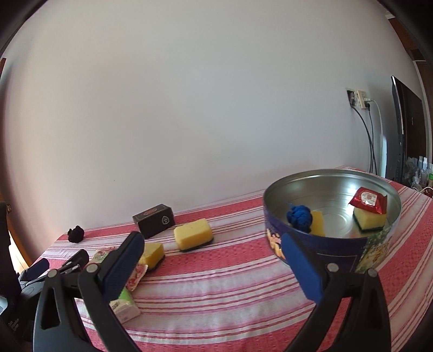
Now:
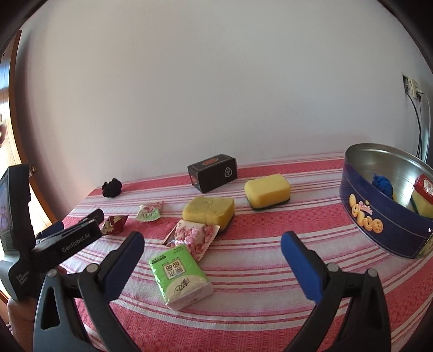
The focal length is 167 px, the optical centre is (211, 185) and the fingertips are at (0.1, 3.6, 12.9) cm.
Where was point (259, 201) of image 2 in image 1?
[182, 243]
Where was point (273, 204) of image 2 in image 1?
[197, 245]
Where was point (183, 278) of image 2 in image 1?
[116, 301]
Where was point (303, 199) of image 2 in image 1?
[227, 238]
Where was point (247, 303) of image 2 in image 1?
[164, 323]
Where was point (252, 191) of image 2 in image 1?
[177, 236]
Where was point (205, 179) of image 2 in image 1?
[145, 227]
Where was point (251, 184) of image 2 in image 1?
[177, 230]
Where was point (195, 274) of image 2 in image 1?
[124, 299]
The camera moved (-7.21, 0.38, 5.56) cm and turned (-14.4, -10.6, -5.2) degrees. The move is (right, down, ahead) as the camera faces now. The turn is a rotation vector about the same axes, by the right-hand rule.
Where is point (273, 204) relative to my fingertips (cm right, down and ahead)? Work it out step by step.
In image 1: (197, 245)
Lens distortion: too large to triangulate
Depth by eye ≈ 24.9 cm
Right of the camera ≈ 9.7 cm
Down from the camera ≈ 3.1 cm
From the fingertips = (right, down, depth) - fingertips = (9.7, 3.1, 24.9) - (0.1, 3.6, 12.9) = (9.6, -0.5, 12.0) cm
Would the fingertips close on that exact spot? no
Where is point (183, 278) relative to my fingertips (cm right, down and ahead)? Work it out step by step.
In image 1: (116, 301)
Lens distortion: too large to triangulate
Depth by eye ≈ 14.0 cm
Right of the camera ≈ -2.7 cm
Down from the camera ≈ 8.9 cm
From the fingertips = (right, down, depth) - fingertips = (-2.7, 8.9, 14.0) - (0.1, 3.6, 12.9) = (-2.8, 5.3, 1.1) cm
Would the fingertips close on that exact spot? no
